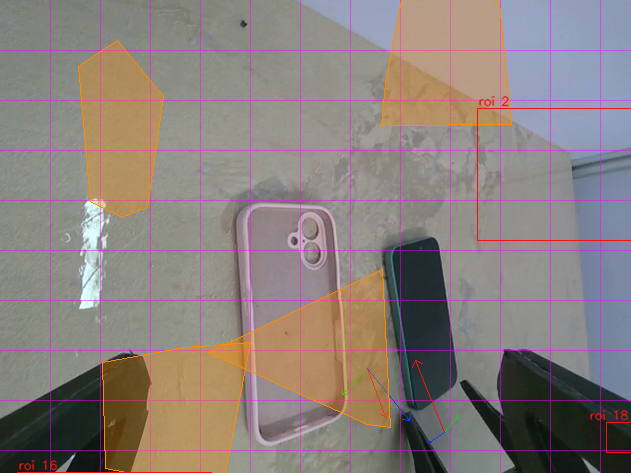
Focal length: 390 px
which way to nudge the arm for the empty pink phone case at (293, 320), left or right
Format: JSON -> {"estimate": "left"}
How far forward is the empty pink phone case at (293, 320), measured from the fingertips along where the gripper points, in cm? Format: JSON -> {"estimate_cm": 14.4}
